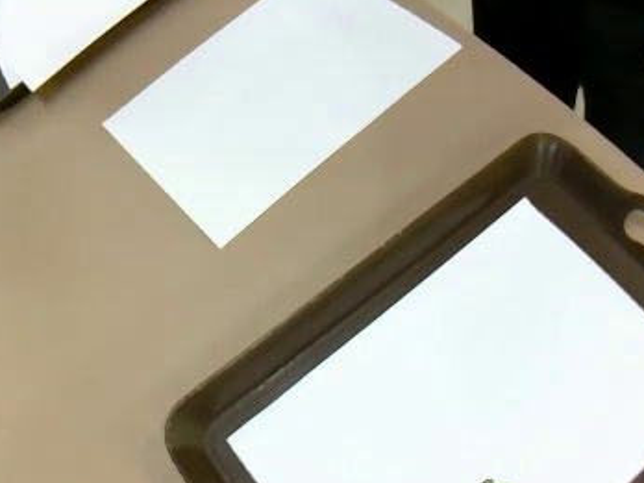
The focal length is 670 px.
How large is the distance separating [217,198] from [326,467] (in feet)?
0.833

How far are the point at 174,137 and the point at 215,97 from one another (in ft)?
0.187

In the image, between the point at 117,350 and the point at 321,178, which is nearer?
the point at 117,350

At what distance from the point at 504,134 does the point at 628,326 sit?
7.72 inches

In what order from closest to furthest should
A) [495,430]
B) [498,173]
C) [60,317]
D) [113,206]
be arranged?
[495,430] → [498,173] → [60,317] → [113,206]

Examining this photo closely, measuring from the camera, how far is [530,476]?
0.423 metres

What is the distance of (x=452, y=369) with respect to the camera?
469 millimetres

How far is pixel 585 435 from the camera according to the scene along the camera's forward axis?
1.406 feet

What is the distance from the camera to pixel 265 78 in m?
0.635

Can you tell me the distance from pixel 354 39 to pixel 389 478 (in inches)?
16.19

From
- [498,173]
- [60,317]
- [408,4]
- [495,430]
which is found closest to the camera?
[495,430]

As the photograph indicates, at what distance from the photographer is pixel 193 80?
2.144 feet

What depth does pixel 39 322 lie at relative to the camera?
1.836 feet

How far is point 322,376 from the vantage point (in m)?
0.484

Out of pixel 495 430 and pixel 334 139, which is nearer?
pixel 495 430

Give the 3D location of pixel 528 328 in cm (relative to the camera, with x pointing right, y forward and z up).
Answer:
(15.2, 47.2, -6.2)

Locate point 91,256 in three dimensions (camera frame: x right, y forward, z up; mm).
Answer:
(-208, 581, -11)

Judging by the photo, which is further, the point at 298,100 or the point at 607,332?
the point at 298,100

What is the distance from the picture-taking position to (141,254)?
0.571 metres

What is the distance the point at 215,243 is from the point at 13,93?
325 mm

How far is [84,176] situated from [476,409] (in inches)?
16.72

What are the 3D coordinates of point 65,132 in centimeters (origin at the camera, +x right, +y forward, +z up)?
(-26.6, 65.9, 11.8)

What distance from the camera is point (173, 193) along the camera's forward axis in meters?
0.594
